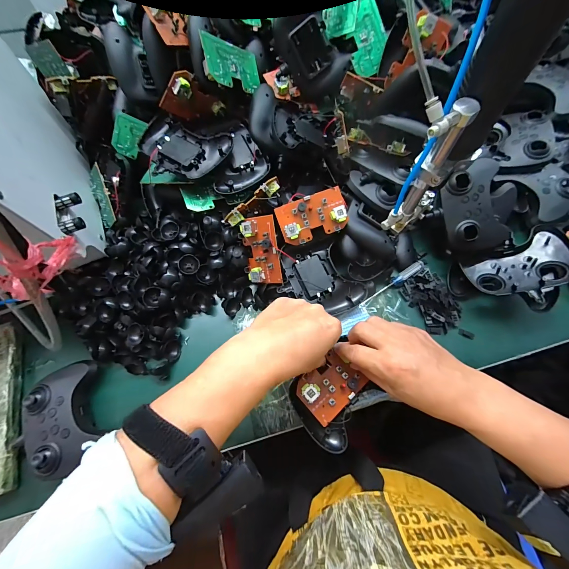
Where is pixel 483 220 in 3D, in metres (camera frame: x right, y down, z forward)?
(0.265, -0.085, 0.363)

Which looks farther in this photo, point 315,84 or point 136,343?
point 315,84

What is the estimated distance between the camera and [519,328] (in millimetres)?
390

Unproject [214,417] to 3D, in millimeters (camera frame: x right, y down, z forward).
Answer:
(-52, 98, 202)

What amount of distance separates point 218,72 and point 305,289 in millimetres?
296

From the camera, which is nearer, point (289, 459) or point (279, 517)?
point (279, 517)

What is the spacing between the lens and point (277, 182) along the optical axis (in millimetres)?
368

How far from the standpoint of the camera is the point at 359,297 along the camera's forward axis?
0.368 m

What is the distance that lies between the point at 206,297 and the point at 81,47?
16.79 inches

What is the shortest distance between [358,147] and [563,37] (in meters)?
0.479

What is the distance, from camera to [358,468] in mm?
373

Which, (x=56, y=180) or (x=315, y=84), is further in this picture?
(x=315, y=84)

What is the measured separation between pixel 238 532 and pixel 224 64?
26.32 inches

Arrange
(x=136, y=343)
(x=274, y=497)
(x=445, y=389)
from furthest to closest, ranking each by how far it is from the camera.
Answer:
1. (x=274, y=497)
2. (x=136, y=343)
3. (x=445, y=389)

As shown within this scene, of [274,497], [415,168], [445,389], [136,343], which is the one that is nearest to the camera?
[415,168]

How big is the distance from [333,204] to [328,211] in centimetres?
1.2

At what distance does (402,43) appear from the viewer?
35.8 centimetres

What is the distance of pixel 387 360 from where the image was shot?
0.259m

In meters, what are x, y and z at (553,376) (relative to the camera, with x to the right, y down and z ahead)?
(0.773, 0.265, 0.786)

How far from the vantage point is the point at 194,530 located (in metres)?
0.728

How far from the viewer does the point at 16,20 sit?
1.533ft

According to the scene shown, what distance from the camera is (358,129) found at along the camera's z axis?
1.298ft

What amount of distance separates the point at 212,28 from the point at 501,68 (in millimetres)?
354
